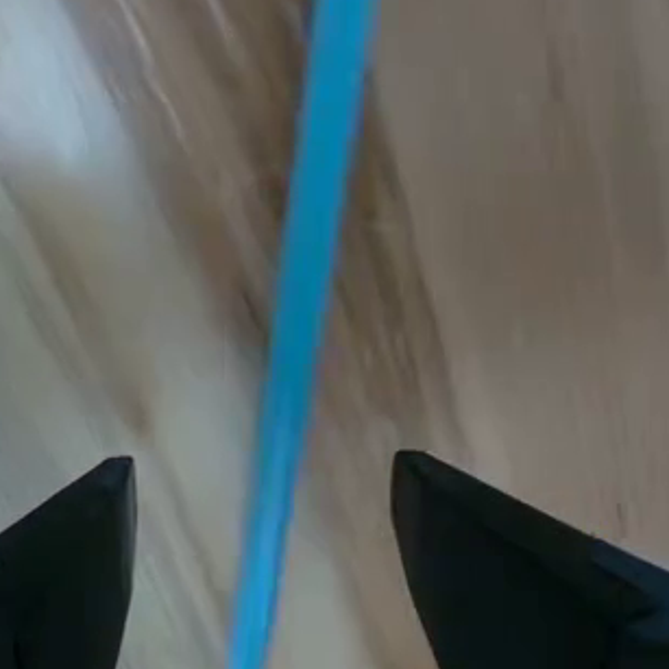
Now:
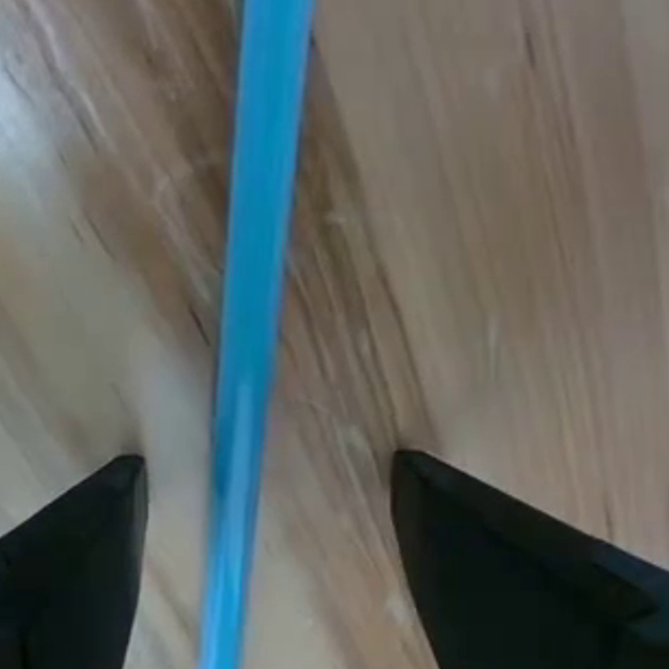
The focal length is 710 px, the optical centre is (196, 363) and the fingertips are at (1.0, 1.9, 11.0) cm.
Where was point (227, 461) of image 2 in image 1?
[269, 442]
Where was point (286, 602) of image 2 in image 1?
[315, 589]
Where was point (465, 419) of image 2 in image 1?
[488, 415]
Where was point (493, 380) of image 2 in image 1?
[516, 380]
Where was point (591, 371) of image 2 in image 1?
[607, 377]
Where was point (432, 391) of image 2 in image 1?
[459, 389]
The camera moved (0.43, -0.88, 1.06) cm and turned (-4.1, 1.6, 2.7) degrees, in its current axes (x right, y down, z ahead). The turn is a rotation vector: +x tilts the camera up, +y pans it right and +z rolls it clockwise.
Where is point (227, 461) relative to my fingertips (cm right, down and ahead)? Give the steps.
Match in image 1: (269, 442)
Lens distortion: small
With the camera's turn undone = (269, 442) rotated by (4.1, -1.6, -2.7) degrees = (251, 388)
Parallax in y = 388 − 461 = -73 px
Pixels from centre = 388 − 363 = 25 px
Depth = (focal length × move down − pixels from centre × move ahead) ÷ parallax = (710 × (-0.88) − 25 × 1.06) ÷ (-73) = (-624.8 − 26.5) ÷ (-73) = -651.3 ÷ (-73) = 8.9 cm
Right of the camera = (x − centre x) × depth ÷ focal length = (227 − 196) × 8.9 ÷ 710 = 0.4 cm
Down from the camera = (y − centre y) × depth ÷ focal length = (461 − 363) × 8.9 ÷ 710 = 1.2 cm
Offset = (right, down, depth) − fingertips = (0.4, 1.2, 8.9) − (1.0, 1.9, 11.0) = (-0.6, -0.7, -2.1) cm
Between the fingers? maybe
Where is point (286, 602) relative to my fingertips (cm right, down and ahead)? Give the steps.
Match in image 1: (315, 589)
Lens distortion: small
With the camera's turn undone = (315, 589) rotated by (4.1, -1.6, -2.7) degrees = (302, 528)
Parallax in y = 528 − 602 = -74 px
Pixels from centre = 528 − 363 = 165 px
Depth = (focal length × move down − pixels from centre × move ahead) ÷ parallax = (710 × (-0.88) − 165 × 1.06) ÷ (-74) = (-624.8 − 174.9) ÷ (-74) = -799.7 ÷ (-74) = 10.8 cm
Right of the camera = (x − centre x) × depth ÷ focal length = (286 − 196) × 10.8 ÷ 710 = 1.4 cm
Down from the camera = (y − centre y) × depth ÷ focal length = (602 − 363) × 10.8 ÷ 710 = 3.6 cm
Offset = (right, down, depth) − fingertips = (1.4, 3.6, 10.8) − (1.0, 1.9, 11.0) = (0.4, 1.7, -0.2) cm
Between the fingers? maybe
